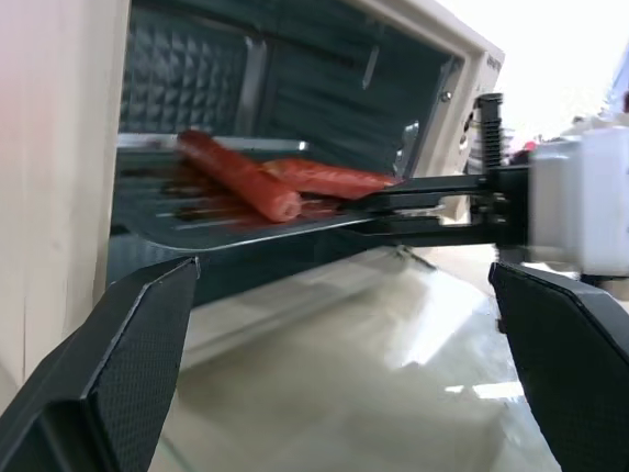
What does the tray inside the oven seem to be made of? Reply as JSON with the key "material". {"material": "metal"}
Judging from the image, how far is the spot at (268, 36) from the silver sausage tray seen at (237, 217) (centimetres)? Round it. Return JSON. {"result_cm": 25}
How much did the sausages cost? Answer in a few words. Can't tell from the photo.
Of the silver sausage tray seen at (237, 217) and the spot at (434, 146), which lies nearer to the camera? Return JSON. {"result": "silver sausage tray seen at (237, 217)"}
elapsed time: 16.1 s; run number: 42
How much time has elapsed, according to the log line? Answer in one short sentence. The elapsed time is 16.1 s.
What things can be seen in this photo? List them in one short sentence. There are two red sausages on a tray, an open toaster oven, a black and white robot gripper, a shiny pale surface, and two dark gripper fingers at the edges.
